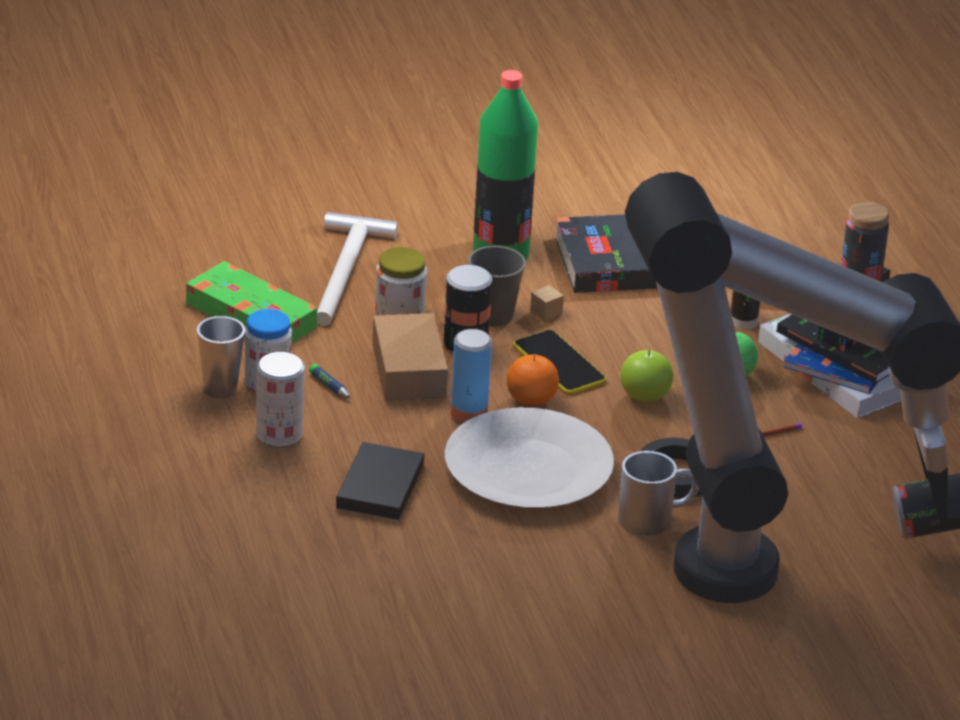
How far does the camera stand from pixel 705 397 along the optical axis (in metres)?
4.38

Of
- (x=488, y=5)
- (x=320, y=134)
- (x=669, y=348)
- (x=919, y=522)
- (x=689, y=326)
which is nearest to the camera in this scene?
(x=689, y=326)

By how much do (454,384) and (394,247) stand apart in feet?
1.02

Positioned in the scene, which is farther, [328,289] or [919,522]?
[328,289]

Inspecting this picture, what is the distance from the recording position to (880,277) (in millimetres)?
4927

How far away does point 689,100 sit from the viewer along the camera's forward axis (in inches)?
222.55

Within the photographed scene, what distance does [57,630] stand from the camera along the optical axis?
4.43 meters

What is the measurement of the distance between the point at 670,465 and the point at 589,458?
0.541 feet

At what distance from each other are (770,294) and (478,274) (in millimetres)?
747

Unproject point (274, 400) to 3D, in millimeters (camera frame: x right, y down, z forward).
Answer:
(-285, 56, 4741)

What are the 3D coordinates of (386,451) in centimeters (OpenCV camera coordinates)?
(-13.0, 12.7, 475.9)

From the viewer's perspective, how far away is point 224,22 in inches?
228.16

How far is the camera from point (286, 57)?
5706 millimetres

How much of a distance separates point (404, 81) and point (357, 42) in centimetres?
15.0

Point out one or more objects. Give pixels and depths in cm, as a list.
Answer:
- block (546,303): 506.8 cm
- box (409,357): 490.0 cm

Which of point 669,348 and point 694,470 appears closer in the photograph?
point 694,470

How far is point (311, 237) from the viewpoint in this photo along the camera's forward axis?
5.25 m

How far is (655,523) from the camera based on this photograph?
4653 millimetres
